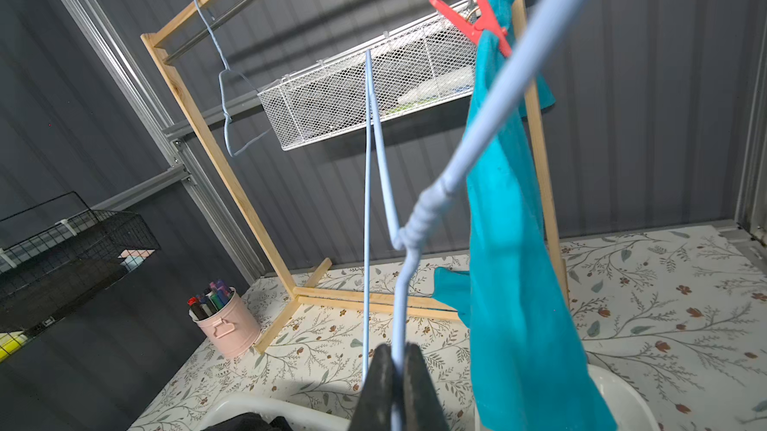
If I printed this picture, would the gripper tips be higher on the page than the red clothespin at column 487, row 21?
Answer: no
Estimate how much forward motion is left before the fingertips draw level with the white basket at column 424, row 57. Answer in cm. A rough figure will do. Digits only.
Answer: 42
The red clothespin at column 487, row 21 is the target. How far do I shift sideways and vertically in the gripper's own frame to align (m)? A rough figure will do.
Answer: 0.05 right / 0.10 up
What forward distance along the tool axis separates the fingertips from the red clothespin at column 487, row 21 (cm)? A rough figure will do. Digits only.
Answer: 13
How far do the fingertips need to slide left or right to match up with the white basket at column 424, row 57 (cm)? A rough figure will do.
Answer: 3 right
